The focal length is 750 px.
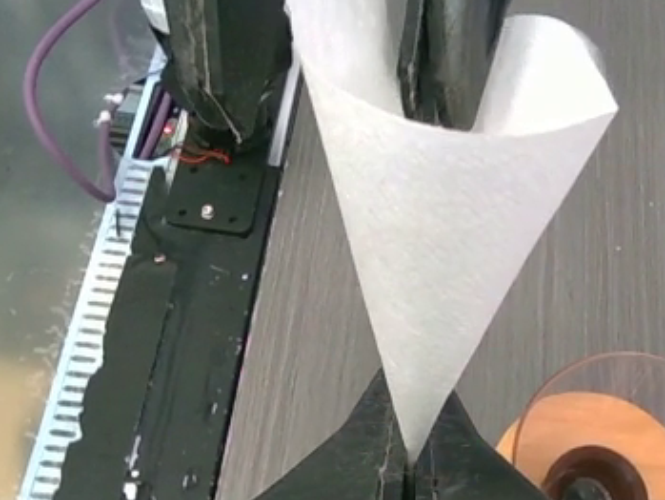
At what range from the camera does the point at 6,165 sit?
0.644m

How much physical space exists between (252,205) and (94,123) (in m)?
0.158

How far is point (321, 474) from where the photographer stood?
91mm

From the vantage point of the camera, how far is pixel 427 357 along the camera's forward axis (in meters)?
0.088

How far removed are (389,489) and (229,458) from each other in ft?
1.541

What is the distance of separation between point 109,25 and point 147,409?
0.357m

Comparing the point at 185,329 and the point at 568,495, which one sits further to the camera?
the point at 185,329

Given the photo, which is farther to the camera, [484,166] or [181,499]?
[181,499]

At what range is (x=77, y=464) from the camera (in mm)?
534

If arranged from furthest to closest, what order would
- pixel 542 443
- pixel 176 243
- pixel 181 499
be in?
pixel 176 243
pixel 181 499
pixel 542 443

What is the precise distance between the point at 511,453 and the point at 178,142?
39.1cm

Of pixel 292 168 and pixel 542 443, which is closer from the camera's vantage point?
pixel 542 443

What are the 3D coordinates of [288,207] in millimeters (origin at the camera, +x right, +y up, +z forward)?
(-34, 34, 624)

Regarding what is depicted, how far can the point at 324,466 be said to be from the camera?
0.310ft

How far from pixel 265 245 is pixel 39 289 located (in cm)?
17.3

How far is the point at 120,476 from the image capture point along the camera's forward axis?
53.0 centimetres

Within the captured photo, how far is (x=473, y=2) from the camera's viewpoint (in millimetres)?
113

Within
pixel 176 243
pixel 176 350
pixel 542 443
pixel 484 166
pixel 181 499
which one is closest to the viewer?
pixel 484 166

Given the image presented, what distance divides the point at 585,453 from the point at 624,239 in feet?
0.877

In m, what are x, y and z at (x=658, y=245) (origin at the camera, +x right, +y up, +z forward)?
(0.275, 0.005, 0.603)

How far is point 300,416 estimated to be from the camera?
547 mm

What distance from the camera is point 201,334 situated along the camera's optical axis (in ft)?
1.886

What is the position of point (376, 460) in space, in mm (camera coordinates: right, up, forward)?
(6, -27, 95)
